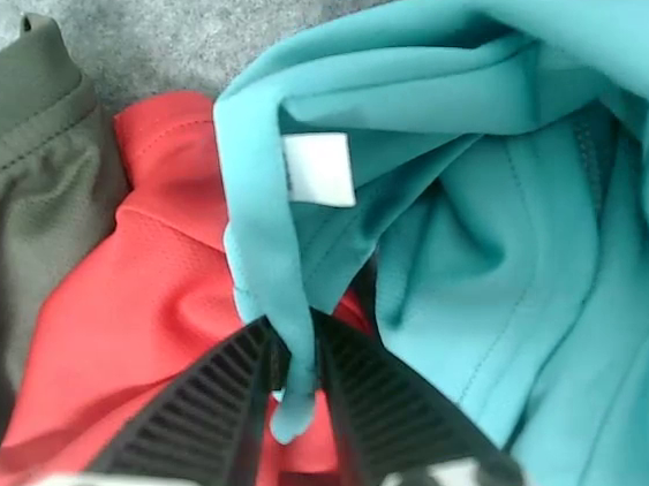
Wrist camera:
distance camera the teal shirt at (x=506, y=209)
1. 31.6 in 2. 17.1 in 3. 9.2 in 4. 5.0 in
4
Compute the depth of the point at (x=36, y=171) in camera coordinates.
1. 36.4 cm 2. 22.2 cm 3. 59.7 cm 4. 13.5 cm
4
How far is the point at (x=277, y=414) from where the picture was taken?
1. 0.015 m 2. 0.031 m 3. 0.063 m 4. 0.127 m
4
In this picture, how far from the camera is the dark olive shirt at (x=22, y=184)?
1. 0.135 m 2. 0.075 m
1
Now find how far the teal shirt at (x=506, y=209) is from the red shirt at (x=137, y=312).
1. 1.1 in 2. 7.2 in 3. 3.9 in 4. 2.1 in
3
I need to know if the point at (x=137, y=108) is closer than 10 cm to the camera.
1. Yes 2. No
2
